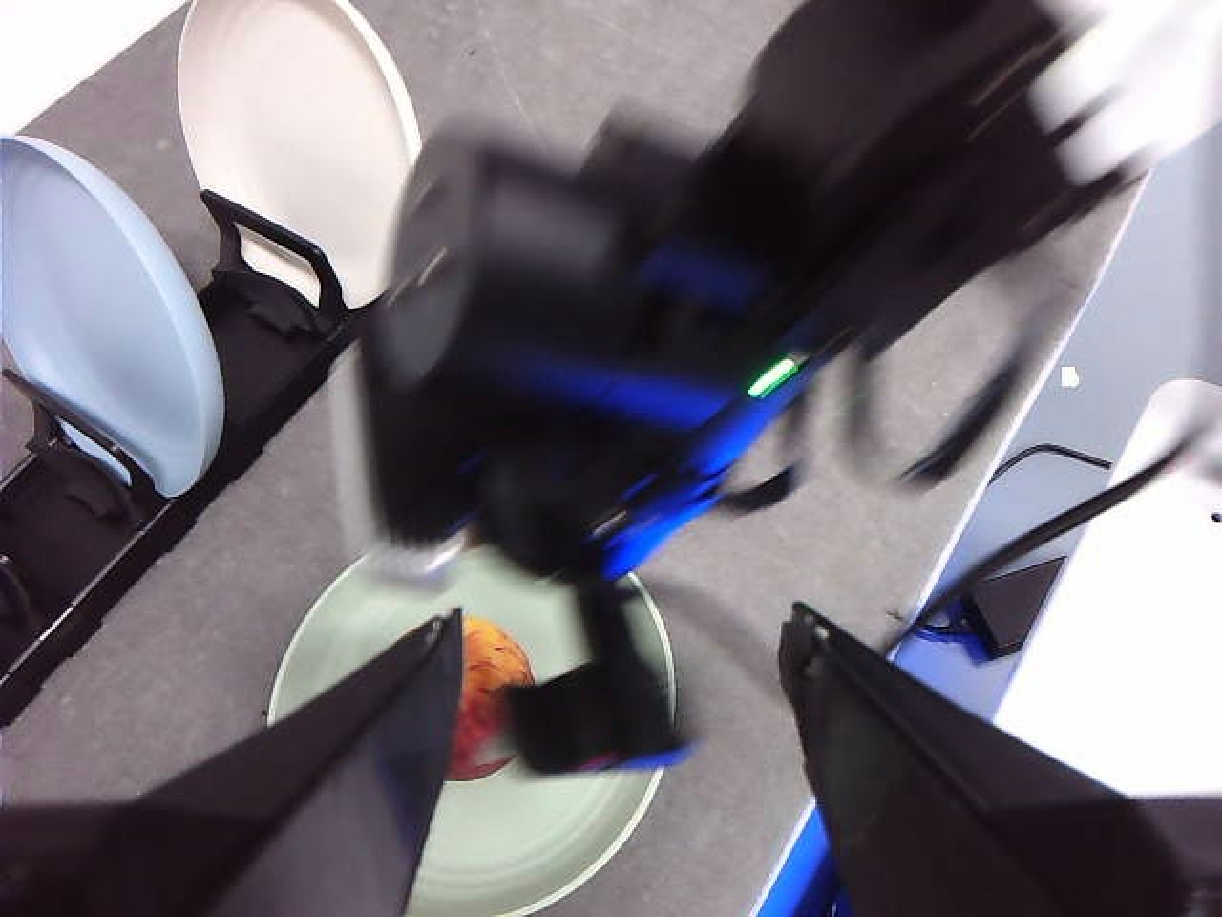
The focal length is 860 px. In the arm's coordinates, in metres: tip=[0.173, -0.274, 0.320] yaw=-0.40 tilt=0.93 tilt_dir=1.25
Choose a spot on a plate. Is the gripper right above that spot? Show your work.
Plate: at (520, 839)
Spot straight below the gripper: (704, 890)
Offset right in the image: about -0.084 m
Offset up in the image: about 0.022 m
Image right, in the arm's axes = (cos(yaw), sin(yaw)) = (cos(-0.40), sin(-0.40)) = (0.921, -0.389)
Image up, in the arm's axes = (-sin(yaw), cos(yaw)) = (0.389, 0.921)
Move = offset right * image right + offset up * image up = -0.084 * (0.921, -0.389) + 0.022 * (0.389, 0.921) = (-0.069, 0.053) m
Goal = tip + move = (0.173, -0.274) + (-0.069, 0.053) = (0.104, -0.221) m
Distance to move = sqrt((-0.069)^2 + 0.053^2) = 0.087 m
Lined up (within 0.02 m)? 0.087 >= 0.02, so no
